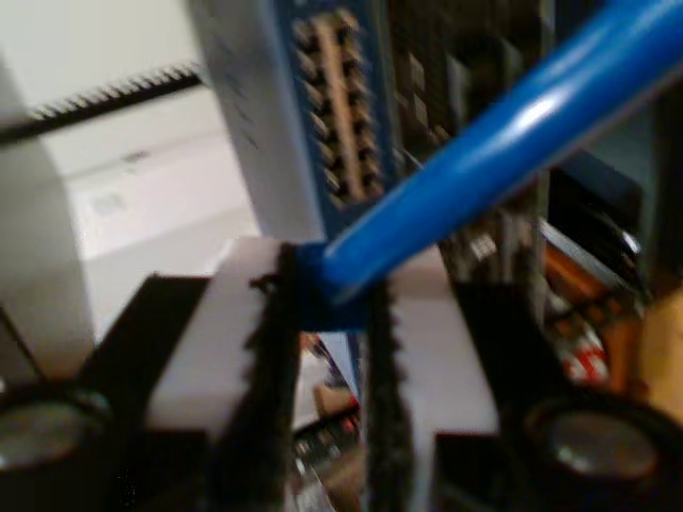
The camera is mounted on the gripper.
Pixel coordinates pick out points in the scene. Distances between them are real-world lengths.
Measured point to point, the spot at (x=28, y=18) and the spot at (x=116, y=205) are 0.83 meters apart.
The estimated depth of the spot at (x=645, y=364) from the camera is 1.79 meters.
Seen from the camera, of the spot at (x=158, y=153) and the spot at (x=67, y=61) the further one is the spot at (x=158, y=153).
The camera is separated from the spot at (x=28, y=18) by 2.29 meters.
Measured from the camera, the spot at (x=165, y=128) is 2.78 meters away.
